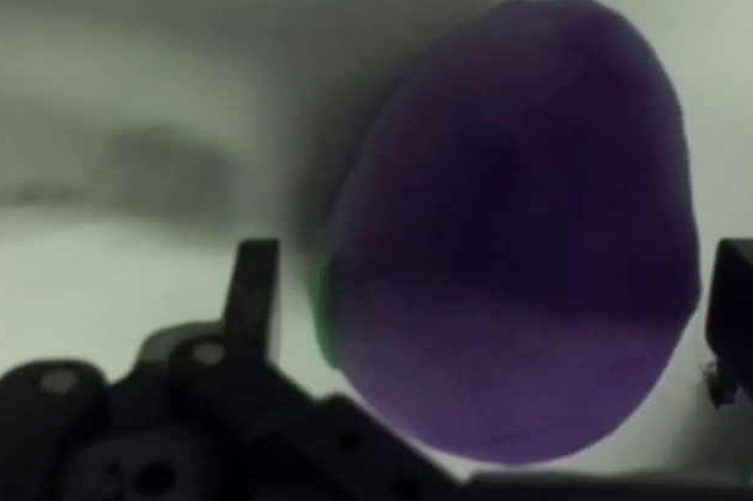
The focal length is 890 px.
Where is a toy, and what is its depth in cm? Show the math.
Pixel: (509, 369)
Opposite edges: (362, 152), (693, 313)
Size in the image = √((693 - 362)² + (313 - 152)²) = 368 px
Real size ≈ 5.7 cm
Depth = focal length × real size / size in the image = 890 × 5.7 / 368 = 13.8 cm
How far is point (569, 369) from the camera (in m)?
0.131
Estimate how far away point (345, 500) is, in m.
0.085
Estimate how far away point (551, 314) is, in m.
0.129
